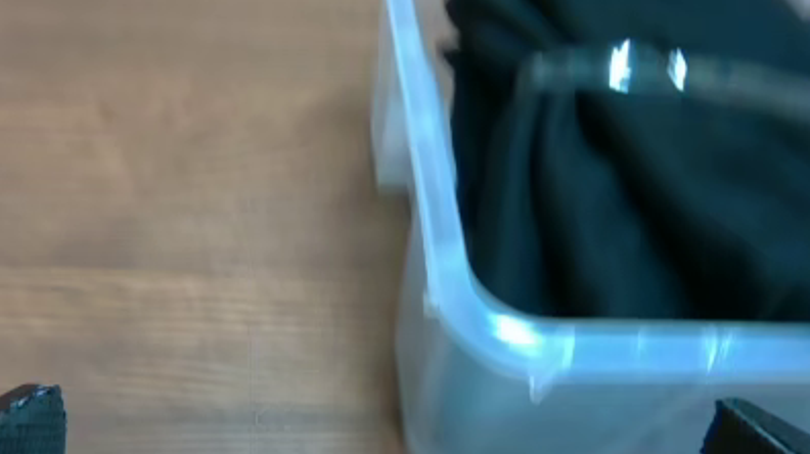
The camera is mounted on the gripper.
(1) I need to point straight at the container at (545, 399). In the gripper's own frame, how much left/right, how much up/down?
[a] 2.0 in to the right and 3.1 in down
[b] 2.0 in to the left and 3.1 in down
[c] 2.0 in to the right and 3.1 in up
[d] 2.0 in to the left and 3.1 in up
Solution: a
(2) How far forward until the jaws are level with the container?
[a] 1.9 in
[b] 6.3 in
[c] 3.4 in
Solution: c
